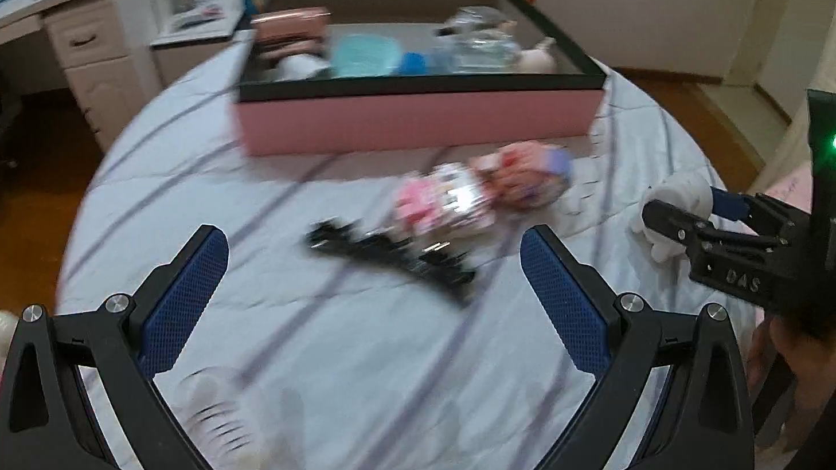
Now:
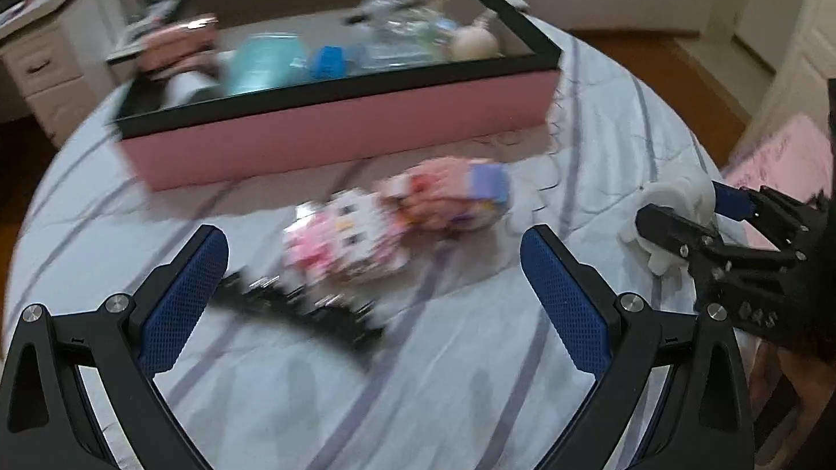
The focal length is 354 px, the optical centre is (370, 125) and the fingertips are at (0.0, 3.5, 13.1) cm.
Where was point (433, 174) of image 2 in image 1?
[521, 152]
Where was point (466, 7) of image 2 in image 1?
[529, 32]
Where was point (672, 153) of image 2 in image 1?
[687, 169]
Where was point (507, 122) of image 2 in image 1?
[560, 129]
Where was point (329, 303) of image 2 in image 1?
[436, 250]
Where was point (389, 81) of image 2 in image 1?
[471, 82]
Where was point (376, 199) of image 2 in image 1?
[471, 171]
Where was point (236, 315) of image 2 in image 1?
[347, 262]
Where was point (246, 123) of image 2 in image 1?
[352, 103]
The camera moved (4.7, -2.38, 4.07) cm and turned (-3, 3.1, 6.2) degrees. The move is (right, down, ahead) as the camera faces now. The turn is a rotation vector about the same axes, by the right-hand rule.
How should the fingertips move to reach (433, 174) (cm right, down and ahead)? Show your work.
Match in image 1: (521, 152)
Lens distortion: too large to triangulate
Depth ≈ 14.5 cm
Right of the camera = (x - centre x) * depth / focal length = (433 - 370) * 14.5 / 354 = 2.6 cm
Down from the camera = (y - centre y) * depth / focal length = (174 - 125) * 14.5 / 354 = 2.0 cm
From the fingertips = (right, down, depth) - fingertips = (2.6, 2.0, 14.5) - (0.0, 3.5, 13.1) = (2.6, -1.5, 1.4) cm
Would closing now pinch that exact spot? no
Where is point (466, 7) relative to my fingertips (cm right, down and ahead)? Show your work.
Match in image 1: (529, 32)
Lens distortion: too large to triangulate
Depth ≈ 31.2 cm
Right of the camera ≈ 9.0 cm
Down from the camera ≈ -11.2 cm
From the fingertips = (right, down, depth) - fingertips = (9.0, -11.2, 31.2) - (0.0, 3.5, 13.1) = (9.0, -14.7, 18.1) cm
Would closing now pinch that exact spot? no
